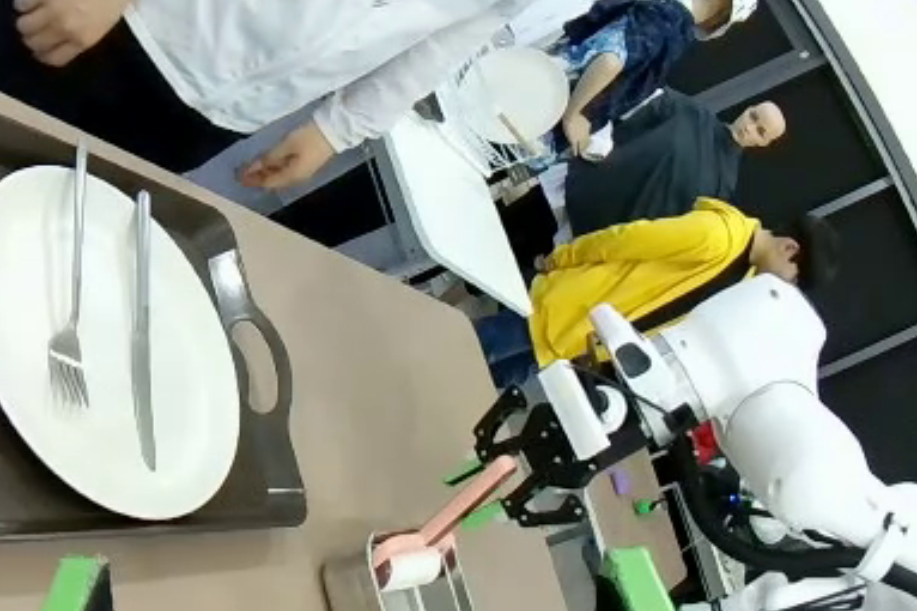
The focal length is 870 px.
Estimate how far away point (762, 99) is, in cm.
367.7
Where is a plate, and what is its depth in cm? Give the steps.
Position in the image: (20, 231)
Edges: (16, 173), (186, 514)
Size in the image = √((186 - 16)² + (514 - 173)²) = 381 px
Real size ≈ 25.1 cm
Distance from the camera = focal length × real size / size in the image = 870 × 25.1 / 381 = 57.3 cm
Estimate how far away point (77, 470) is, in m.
0.497
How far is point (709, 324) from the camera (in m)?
0.686
